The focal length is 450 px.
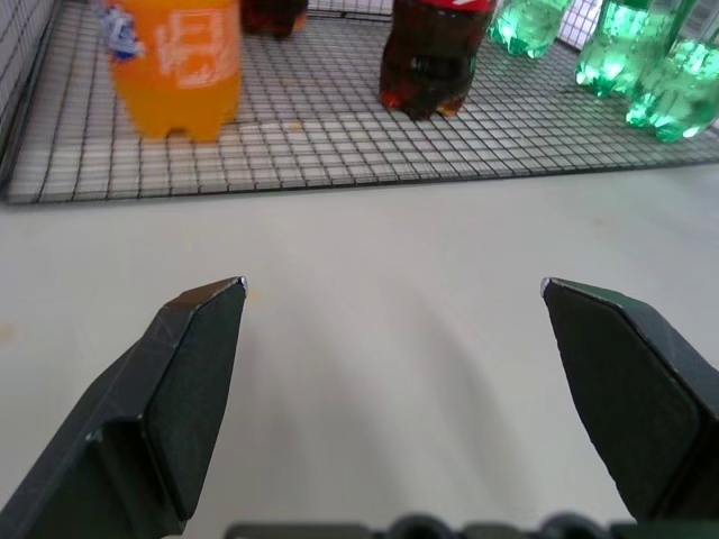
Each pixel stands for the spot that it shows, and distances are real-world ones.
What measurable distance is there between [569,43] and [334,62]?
11.58 inches

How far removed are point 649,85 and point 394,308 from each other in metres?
0.30

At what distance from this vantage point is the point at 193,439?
7.1 cm

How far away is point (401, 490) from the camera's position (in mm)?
129

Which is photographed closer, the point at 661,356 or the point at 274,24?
the point at 661,356

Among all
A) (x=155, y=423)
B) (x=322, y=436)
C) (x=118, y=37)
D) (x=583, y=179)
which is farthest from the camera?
(x=583, y=179)

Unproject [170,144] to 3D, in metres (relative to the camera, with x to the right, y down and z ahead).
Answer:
(-0.096, -0.064, 0.223)

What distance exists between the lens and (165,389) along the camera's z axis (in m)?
0.06

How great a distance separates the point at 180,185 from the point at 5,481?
0.13m

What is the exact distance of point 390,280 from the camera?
19.2 centimetres

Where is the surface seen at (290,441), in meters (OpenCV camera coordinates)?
(-0.021, 0.052, 0.133)

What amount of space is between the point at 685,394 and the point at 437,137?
23.9 cm

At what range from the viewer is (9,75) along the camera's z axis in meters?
0.22

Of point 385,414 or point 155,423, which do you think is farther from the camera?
point 385,414

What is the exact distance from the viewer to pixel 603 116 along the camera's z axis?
0.36m

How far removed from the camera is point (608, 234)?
0.25 metres

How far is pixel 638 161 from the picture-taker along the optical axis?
0.32 metres

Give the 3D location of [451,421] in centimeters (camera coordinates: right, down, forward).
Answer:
(3.1, 5.1, 14.8)

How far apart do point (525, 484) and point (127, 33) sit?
0.23 metres

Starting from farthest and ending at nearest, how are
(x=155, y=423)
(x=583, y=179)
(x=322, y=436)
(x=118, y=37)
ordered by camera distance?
(x=583, y=179), (x=118, y=37), (x=322, y=436), (x=155, y=423)

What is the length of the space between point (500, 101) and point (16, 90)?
31.1cm

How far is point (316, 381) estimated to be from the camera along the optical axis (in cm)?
15.1
